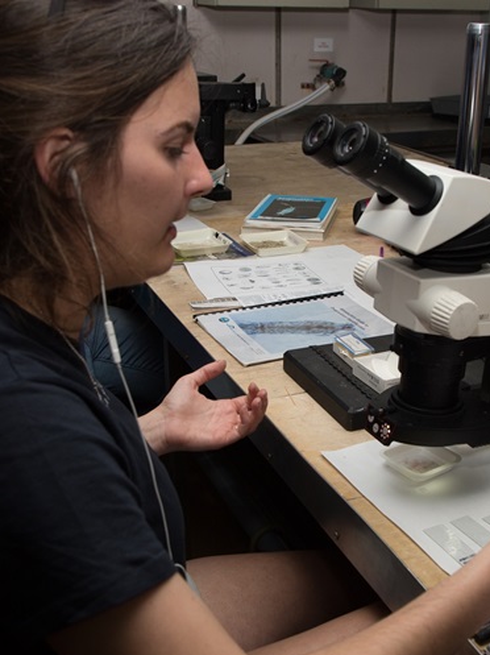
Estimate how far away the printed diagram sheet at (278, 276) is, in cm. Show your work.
Endpoints: (185, 270), (354, 271)
Actual size ≈ 33.5 cm
Size in the image = √((354 - 185)² + (271 - 270)²) = 169 px
Focal length ≈ 770 px
Distance from the camera = focal length × actual size / size in the image = 770 × 33.5 / 169 = 152.6 cm
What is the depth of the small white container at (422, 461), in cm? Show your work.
Endpoints: (383, 455), (460, 460)
Actual size ≈ 9.0 cm
Size in the image = √((460 - 383)² + (460 - 455)²) = 77 px
Distance from the camera = focal length × actual size / size in the image = 770 × 9.0 / 77 = 90.0 cm
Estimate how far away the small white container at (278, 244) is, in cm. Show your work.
Endpoints: (243, 243), (308, 243)
Actual size ≈ 14.4 cm
Size in the image = 308 - 243 = 65 px
Distance from the camera = focal length × actual size / size in the image = 770 × 14.4 / 65 = 170.6 cm
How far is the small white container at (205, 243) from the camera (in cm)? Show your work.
Endpoints: (173, 248), (230, 240)
Actual size ≈ 12.5 cm
Size in the image = √((230 - 173)² + (248 - 240)²) = 58 px
Distance from the camera = focal length × actual size / size in the image = 770 × 12.5 / 58 = 165.9 cm
